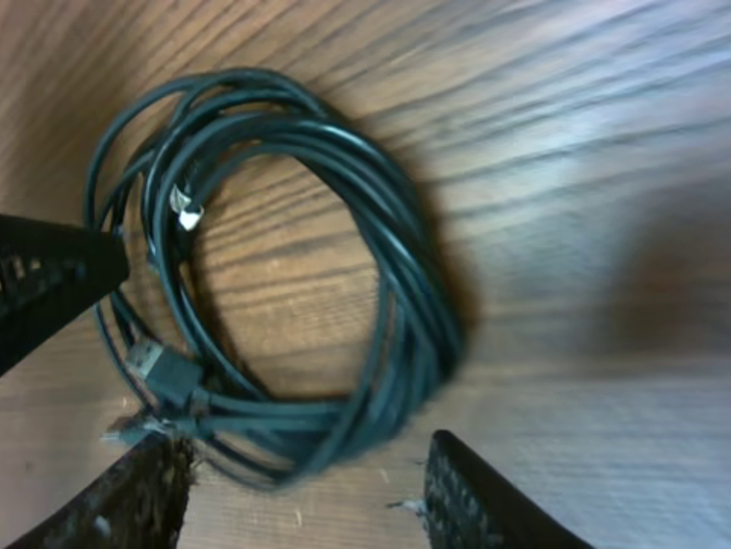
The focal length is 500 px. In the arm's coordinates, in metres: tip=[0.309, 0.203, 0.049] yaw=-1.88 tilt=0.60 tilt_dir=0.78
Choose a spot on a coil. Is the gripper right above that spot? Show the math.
Coil: at (418, 298)
Going straight down, the gripper lands at: (402, 377)
Offset right in the picture ≈ 0.003 m
Offset up in the picture ≈ 0.022 m
Picture right, in the arm's axes = (cos(yaw), sin(yaw)) = (cos(-1.88), sin(-1.88)) = (-0.304, -0.953)
Picture up, in the arm's axes = (-sin(yaw), cos(yaw)) = (0.953, -0.304)
Move = offset right × picture right + offset up × picture up = 0.003 × (-0.304, -0.953) + 0.022 × (0.953, -0.304) = (0.020, -0.010) m
Target = tip + move = (0.309, 0.203) + (0.020, -0.010) = (0.329, 0.193) m
Length of the move = √(0.020² + (-0.010)²) = 0.022 m
Lined up (within 0.02 m)? 0.022 ≥ 0.02, so no
